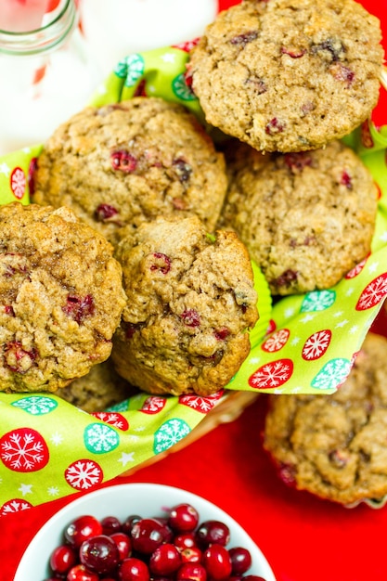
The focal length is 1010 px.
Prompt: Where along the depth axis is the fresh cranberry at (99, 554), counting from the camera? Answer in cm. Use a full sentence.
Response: Relative to the camera, the fresh cranberry at (99, 554) sits at a depth of 39.1 centimeters.

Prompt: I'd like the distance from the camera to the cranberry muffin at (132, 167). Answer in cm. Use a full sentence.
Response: The cranberry muffin at (132, 167) is at a depth of 42.0 centimeters.

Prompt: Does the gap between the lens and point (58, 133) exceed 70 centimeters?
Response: No.

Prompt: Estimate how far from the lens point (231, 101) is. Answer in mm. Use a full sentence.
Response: Relative to the camera, point (231, 101) sits at a depth of 401 millimeters.

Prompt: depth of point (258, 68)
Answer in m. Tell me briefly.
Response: In camera coordinates, point (258, 68) has a depth of 0.402 meters.

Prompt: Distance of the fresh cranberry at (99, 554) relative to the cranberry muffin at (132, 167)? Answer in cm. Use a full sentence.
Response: The estimated distance from the fresh cranberry at (99, 554) to the cranberry muffin at (132, 167) is 15.7 centimeters.

